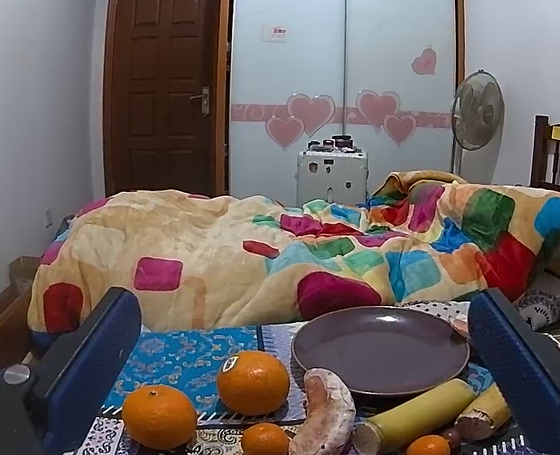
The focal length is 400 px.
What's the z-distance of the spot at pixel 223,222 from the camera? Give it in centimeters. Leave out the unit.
106.2

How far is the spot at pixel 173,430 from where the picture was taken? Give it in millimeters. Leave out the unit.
278

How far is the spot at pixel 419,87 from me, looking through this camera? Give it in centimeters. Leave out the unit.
222.2

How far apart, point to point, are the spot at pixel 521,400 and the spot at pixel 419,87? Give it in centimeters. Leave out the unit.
246.0

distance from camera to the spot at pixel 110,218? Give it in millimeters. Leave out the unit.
851

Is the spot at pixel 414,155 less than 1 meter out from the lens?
nope

